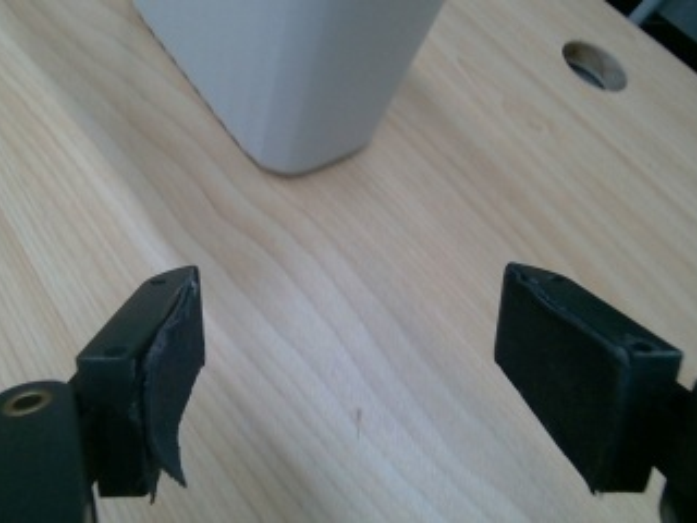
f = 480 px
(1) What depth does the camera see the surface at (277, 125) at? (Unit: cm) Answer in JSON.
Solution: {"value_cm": 18.0}
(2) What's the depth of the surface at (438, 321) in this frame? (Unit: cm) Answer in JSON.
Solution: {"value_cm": 20.0}
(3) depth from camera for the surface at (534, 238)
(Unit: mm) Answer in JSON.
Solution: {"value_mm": 239}
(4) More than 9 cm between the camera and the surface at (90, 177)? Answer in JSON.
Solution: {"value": true}
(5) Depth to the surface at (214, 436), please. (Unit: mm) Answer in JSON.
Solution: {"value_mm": 153}
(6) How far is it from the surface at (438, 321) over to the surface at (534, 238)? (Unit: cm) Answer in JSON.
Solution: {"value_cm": 7.5}
